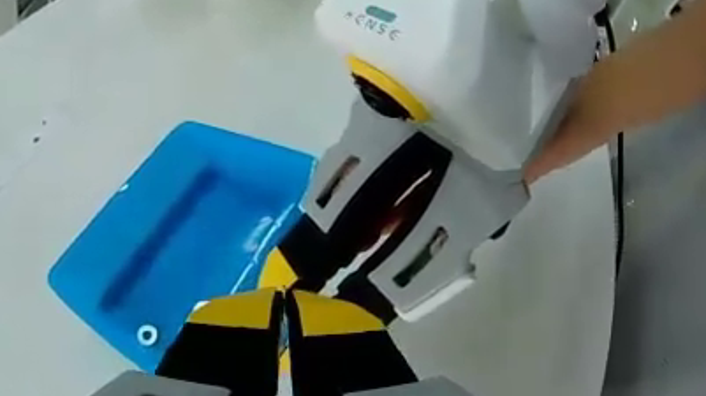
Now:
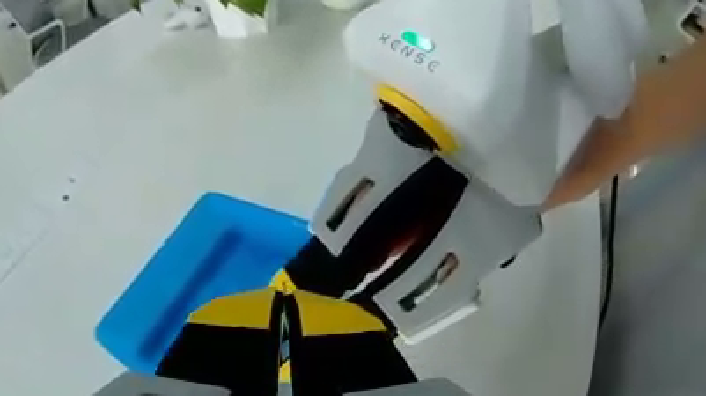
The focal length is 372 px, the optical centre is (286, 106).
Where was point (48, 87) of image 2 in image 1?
[30, 37]
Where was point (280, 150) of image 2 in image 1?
[266, 88]
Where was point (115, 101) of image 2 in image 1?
[96, 45]
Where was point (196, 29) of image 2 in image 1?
out of view
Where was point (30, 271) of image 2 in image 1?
out of view
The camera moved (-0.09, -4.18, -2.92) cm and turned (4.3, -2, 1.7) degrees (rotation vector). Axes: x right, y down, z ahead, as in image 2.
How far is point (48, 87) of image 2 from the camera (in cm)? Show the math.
Same point in image 1: (30, 37)
Lens distortion: too large to triangulate
Estimated depth ≈ 73.8 cm
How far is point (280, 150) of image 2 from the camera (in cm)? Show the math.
Same point in image 1: (266, 88)
Lens distortion: small
With the camera's turn undone = (266, 88) rotated by (-4.3, 2, -1.7) degrees = (279, 116)
Shift in y = 116 − 150 = -34 px
Pixels from centre = 116 − 106 = 10 px
Depth = (focal length × move down − pixels from centre × move ahead) ÷ shift = (372 × (-4.18) − 10 × (-2.92)) ÷ (-34) = (-1554.96 − (-29.2)) ÷ (-34) = -1525.76 ÷ (-34) = 44.9 cm
